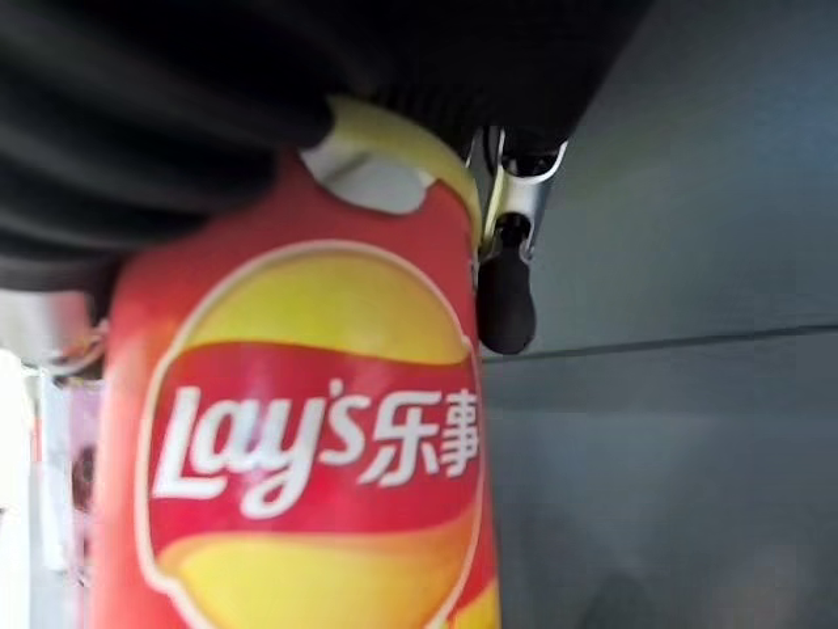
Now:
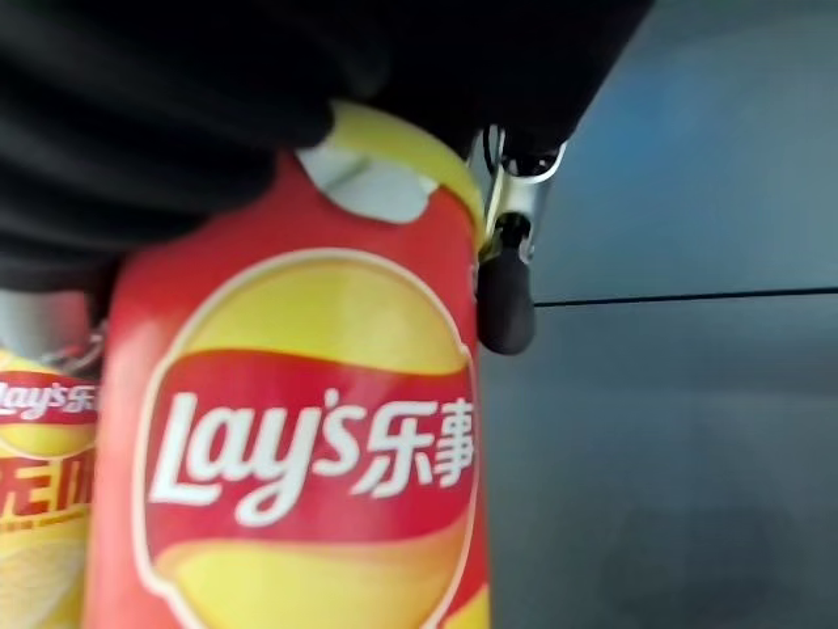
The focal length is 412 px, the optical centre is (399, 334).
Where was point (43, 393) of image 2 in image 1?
hidden
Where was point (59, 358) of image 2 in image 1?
on the gripper
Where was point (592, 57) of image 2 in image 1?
on the gripper
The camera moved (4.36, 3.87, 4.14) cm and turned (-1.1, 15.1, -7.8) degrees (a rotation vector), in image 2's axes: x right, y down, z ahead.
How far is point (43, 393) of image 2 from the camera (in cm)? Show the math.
In image 1: hidden, so can't triangulate
Estimated depth ≈ 9.8 cm
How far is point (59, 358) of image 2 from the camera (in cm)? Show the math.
In image 1: it moves with the camera, so can't triangulate
Estimated depth ≈ 7.2 cm
